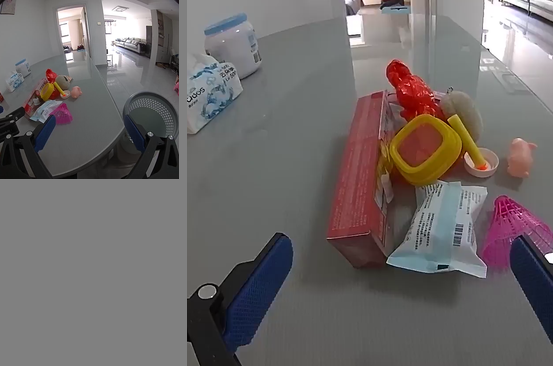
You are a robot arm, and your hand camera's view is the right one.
(1) Measure the straight-line distance from the pink pig toy seen at (x=521, y=158) to the yellow lid seen at (x=424, y=150). Reply in plain English.
Solution: ~11 centimetres
(2) I want to know how far the yellow tube seen at (x=468, y=141) is from the camera. Reply in plain English.
Solution: Its depth is about 28 centimetres.
(3) What's farther from the viewpoint: the blue lid seen at (x=226, y=23) or the beige sponge seen at (x=466, y=112)? Reply in plain English.
Solution: I'd go with the blue lid.
